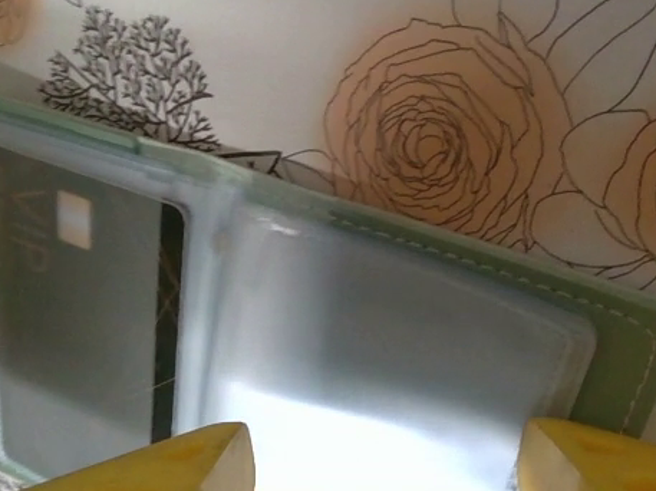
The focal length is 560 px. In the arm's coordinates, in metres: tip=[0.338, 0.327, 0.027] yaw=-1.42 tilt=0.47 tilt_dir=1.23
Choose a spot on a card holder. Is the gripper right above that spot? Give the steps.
Card holder: pixel (626, 351)
Going straight down, the gripper lands at: (406, 422)
Gap right in the image ~ 0.035 m
Gap up in the image ~ 0.018 m
Image right, in the arm's axes = (cos(yaw), sin(yaw)) = (cos(-1.42), sin(-1.42)) = (0.150, -0.989)
Image up, in the arm's axes = (-sin(yaw), cos(yaw)) = (0.989, 0.150)
Move = gap right * image right + gap up * image up = 0.035 * (0.150, -0.989) + 0.018 * (0.989, 0.150) = (0.023, -0.032) m
New position = tip + move = (0.338, 0.327) + (0.023, -0.032) = (0.361, 0.295) m
Length of the move = sqrt(0.023**2 + (-0.032)**2) = 0.039 m
Lined up (within 0.02 m)? 0.039 >= 0.02, so no
